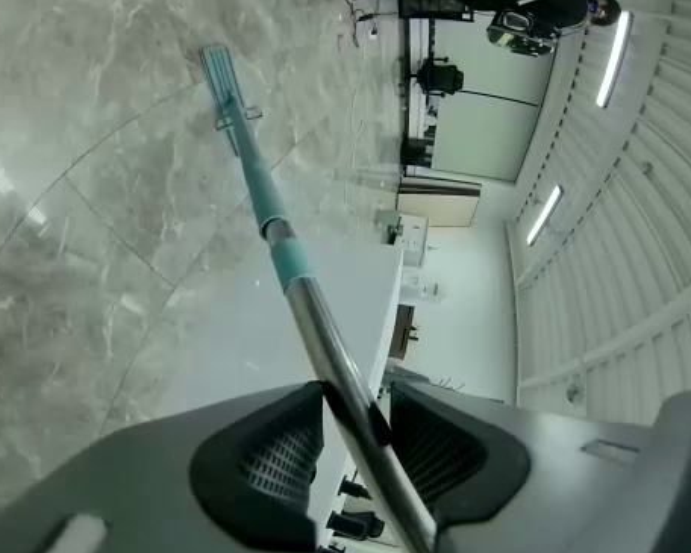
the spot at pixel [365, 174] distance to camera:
2.14 metres.
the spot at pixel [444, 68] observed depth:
2.81 metres.
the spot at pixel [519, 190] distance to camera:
4.11 metres.
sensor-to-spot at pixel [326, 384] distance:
0.10 metres.
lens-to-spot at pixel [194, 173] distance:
0.54 metres.
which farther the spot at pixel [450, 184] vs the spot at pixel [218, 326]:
The spot at pixel [450, 184].
